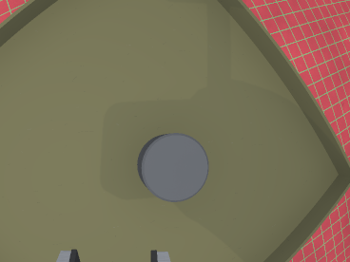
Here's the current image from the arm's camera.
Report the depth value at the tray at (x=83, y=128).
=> 198 mm
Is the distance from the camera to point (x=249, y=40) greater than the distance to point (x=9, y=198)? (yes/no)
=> Yes
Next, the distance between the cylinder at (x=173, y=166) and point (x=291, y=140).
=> 124 mm
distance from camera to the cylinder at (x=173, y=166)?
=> 183 mm
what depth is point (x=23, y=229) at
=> 183 mm
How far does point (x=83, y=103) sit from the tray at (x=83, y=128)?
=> 19 mm
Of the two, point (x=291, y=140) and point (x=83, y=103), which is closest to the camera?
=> Point (x=83, y=103)
